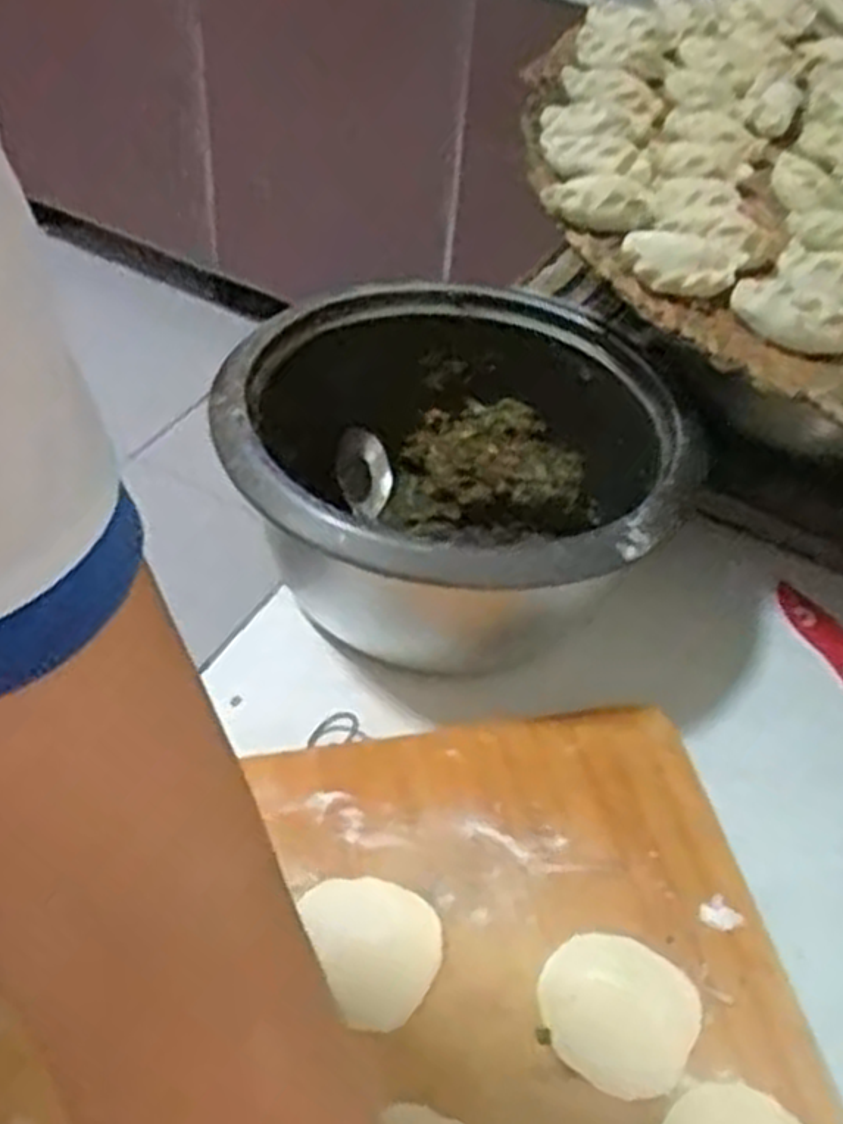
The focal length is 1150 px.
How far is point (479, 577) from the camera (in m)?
0.597
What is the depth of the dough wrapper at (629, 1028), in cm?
49.6
